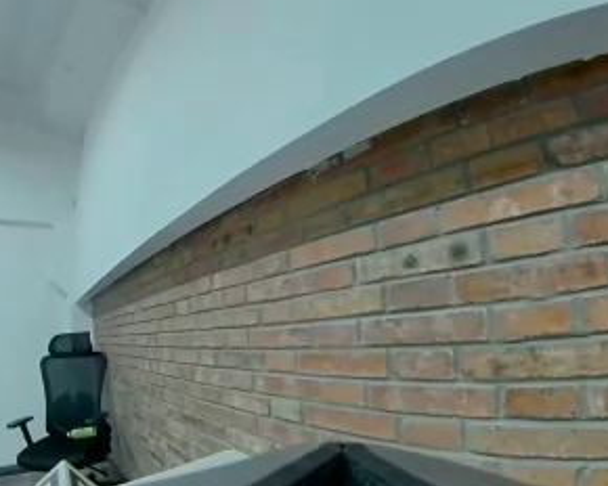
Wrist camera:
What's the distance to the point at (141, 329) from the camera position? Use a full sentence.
Judging by eye, the point at (141, 329) is 146 cm from the camera.
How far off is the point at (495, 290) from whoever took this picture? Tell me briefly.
The point at (495, 290) is at a depth of 40 cm.
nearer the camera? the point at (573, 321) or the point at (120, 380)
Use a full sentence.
Of the point at (573, 321) and the point at (120, 380), nearest the camera position is the point at (573, 321).
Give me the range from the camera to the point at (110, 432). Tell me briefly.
The point at (110, 432) is at a depth of 181 cm.
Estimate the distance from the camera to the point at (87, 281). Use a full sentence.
The range from the camera to the point at (87, 281) is 194 cm.
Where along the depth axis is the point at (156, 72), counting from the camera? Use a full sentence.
From the viewpoint of this photo, the point at (156, 72) is 128 cm away.
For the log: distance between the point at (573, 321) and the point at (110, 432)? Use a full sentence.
Taking depth into account, the point at (573, 321) and the point at (110, 432) are 255 cm apart.
